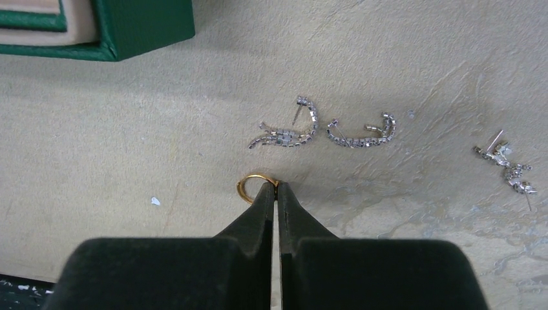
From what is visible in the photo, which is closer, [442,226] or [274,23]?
[274,23]

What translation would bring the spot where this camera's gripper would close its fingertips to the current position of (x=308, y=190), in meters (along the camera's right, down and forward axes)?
(0.018, 0.001, 0.003)

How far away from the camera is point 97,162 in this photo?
0.152 meters

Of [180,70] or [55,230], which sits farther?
[55,230]

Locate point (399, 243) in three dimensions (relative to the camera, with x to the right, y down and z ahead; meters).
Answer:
(0.014, 0.010, 0.034)

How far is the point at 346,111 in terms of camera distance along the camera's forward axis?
0.130 meters

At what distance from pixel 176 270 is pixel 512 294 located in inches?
9.33

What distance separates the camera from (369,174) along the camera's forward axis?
0.145 meters

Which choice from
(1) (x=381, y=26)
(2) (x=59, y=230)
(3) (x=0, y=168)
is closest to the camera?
(1) (x=381, y=26)

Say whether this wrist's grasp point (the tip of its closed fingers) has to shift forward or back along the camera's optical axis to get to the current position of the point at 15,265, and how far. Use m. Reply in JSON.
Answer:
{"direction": "forward", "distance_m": 0.049}

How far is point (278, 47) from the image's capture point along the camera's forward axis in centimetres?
11.8

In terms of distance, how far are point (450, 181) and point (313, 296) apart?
0.143 m

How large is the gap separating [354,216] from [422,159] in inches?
1.87

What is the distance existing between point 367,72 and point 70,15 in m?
0.103

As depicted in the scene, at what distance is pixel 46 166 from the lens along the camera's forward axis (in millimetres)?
155

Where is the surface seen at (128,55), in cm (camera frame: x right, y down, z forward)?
(-3.9, -2.7, 7.1)

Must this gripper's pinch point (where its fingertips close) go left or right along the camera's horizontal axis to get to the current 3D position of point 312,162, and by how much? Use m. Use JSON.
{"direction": "right", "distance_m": 0.019}

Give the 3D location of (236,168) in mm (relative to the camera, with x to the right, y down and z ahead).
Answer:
(-22, 5, 149)

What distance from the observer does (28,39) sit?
63mm

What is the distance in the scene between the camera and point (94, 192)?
162 mm

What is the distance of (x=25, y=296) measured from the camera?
8.24 inches

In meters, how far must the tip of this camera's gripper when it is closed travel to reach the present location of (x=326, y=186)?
0.027

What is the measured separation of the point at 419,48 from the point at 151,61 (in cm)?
11.5

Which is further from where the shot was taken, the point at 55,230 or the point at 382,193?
the point at 55,230

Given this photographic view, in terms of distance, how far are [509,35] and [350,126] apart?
0.071 m

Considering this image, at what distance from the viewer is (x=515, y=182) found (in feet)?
0.467

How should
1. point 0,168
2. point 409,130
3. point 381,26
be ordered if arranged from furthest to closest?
1. point 0,168
2. point 409,130
3. point 381,26
